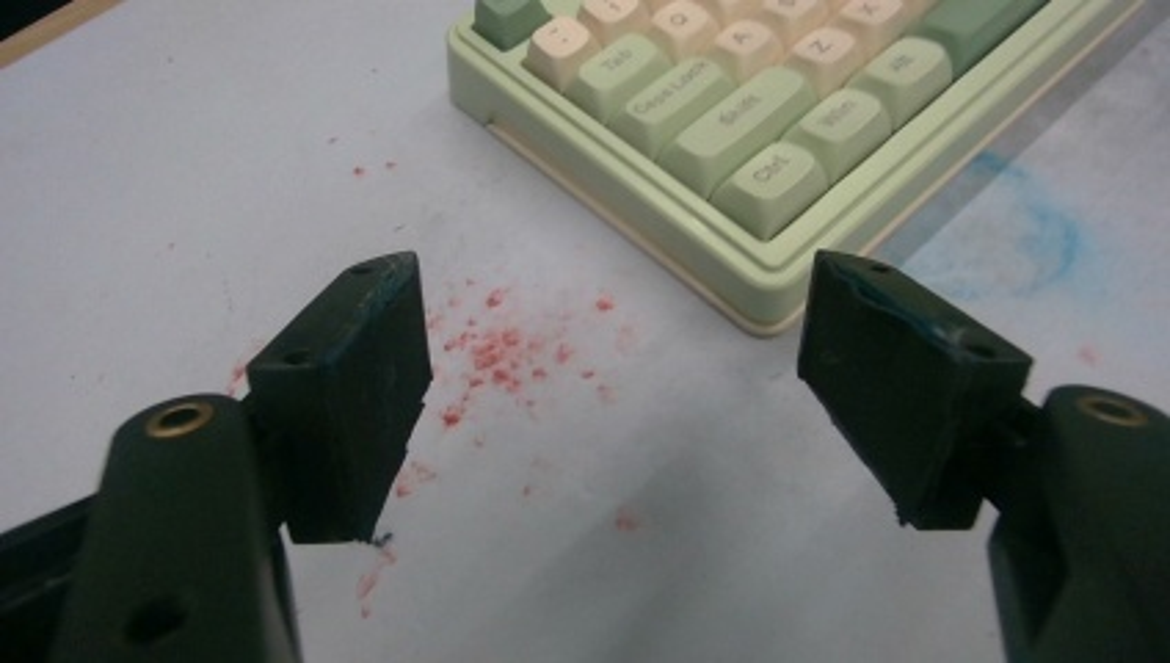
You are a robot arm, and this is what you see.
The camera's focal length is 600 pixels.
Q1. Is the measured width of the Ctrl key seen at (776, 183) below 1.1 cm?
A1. nope

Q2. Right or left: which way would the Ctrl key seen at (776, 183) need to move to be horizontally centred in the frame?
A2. left

